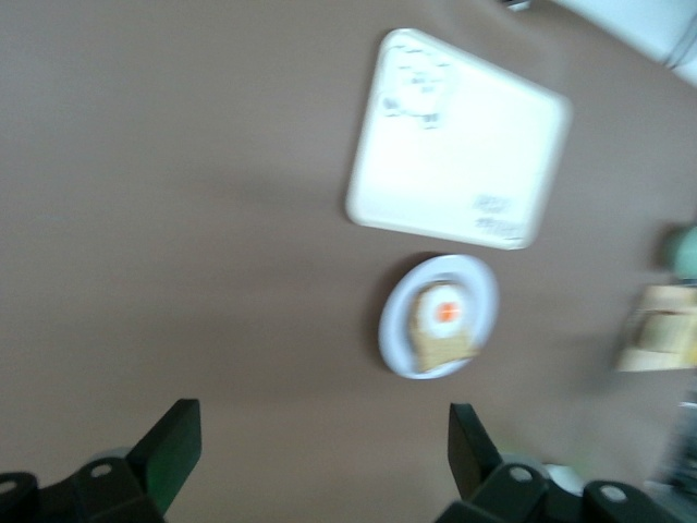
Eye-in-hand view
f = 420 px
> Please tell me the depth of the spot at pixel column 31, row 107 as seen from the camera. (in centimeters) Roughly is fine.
It's roughly 41 centimeters from the lens.
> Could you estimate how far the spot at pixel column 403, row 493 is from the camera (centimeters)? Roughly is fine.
That's 83 centimeters.
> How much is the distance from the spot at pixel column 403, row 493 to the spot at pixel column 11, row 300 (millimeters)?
Somewhere around 729 millimeters.
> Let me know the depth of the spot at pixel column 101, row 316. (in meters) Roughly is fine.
Close to 0.49 meters.
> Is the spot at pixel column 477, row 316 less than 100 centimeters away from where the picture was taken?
yes
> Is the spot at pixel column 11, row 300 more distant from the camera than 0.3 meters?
yes
